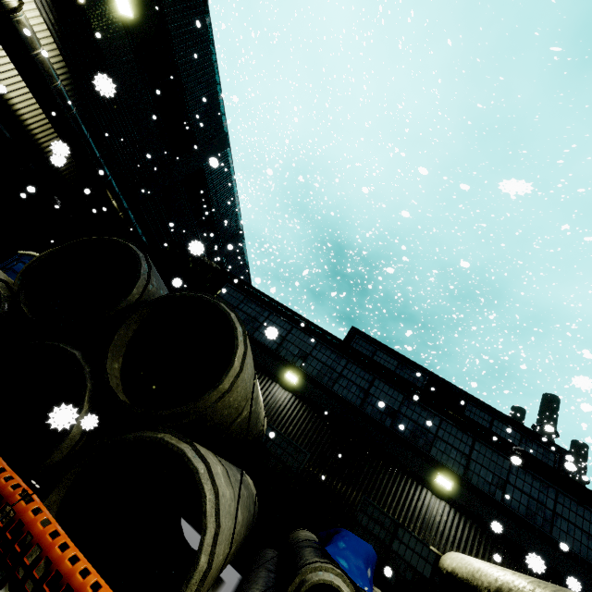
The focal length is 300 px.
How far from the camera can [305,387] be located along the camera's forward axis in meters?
11.2

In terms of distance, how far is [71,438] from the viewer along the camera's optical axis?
3.56m

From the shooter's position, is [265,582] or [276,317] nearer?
[265,582]

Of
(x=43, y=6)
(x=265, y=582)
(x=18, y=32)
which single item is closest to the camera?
(x=265, y=582)

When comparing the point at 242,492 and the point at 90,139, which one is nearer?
the point at 242,492

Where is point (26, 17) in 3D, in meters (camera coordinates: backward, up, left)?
(-8.30, 7.82, 7.56)

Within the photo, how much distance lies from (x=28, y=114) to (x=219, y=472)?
44.4 ft

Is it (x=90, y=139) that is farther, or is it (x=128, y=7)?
(x=90, y=139)

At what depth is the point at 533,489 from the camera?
9.69m

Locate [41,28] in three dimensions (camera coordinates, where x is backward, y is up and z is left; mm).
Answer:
(-9523, 8616, 8199)

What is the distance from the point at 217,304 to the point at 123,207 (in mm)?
11660

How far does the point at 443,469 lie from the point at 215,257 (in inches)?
774

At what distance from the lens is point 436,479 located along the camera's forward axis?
375 inches

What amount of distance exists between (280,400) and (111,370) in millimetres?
7571

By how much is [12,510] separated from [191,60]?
58.9ft

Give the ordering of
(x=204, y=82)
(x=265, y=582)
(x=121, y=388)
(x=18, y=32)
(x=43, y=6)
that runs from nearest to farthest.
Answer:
(x=121, y=388), (x=265, y=582), (x=18, y=32), (x=43, y=6), (x=204, y=82)

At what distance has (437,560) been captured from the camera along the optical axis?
8633 millimetres

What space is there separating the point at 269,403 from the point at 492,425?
10603 millimetres

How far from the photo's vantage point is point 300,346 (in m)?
12.2

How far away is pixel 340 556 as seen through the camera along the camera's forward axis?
452cm

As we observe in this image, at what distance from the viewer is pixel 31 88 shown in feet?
30.1

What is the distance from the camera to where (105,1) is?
1052 cm

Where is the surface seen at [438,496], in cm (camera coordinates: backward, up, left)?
(-938, -635, -453)
